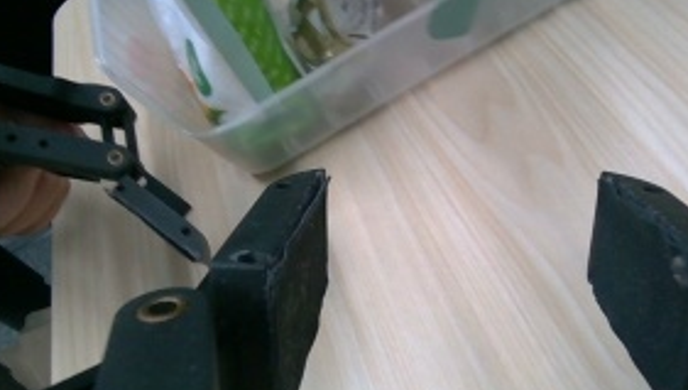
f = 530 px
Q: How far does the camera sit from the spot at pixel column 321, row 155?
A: 0.280 m
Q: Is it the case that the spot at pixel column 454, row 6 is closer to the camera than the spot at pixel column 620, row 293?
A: no
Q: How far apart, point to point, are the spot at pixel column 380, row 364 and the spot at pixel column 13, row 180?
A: 0.158 m
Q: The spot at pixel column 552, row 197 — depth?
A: 0.215 m
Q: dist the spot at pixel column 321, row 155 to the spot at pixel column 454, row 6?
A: 0.101 m
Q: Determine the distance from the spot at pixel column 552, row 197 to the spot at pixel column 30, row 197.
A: 0.211 m
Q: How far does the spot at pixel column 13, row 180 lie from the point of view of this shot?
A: 0.219 m
